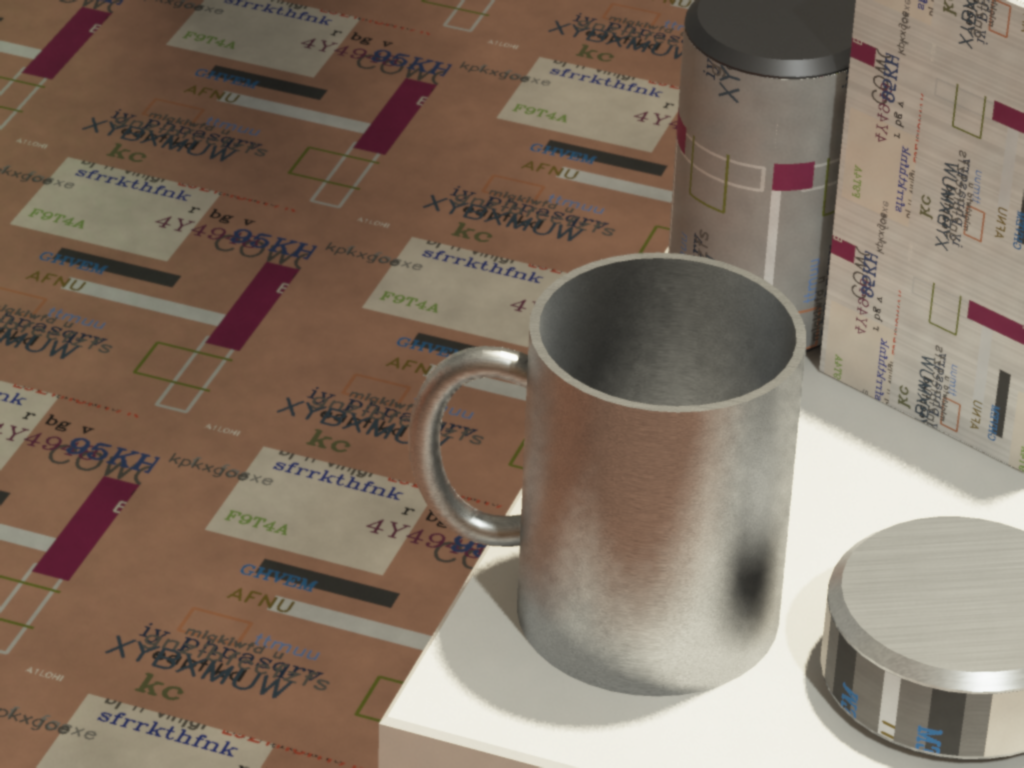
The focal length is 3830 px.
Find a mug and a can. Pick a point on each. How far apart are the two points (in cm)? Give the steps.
Mug: pixel (642, 484), depth ~ 114.5 cm
Can: pixel (763, 141), depth ~ 128.5 cm
Offset across the image ~ 12.0 cm
Depth offset = 128.5 - 114.5 = 14.0 cm
Total distance = sqrt(offset across the image**2 + depth offset**2) = sqrt(12.0**2 + 14.0**2) = 18.4 cm
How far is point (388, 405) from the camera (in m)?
2.70
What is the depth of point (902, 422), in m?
1.31
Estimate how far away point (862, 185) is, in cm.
128.3
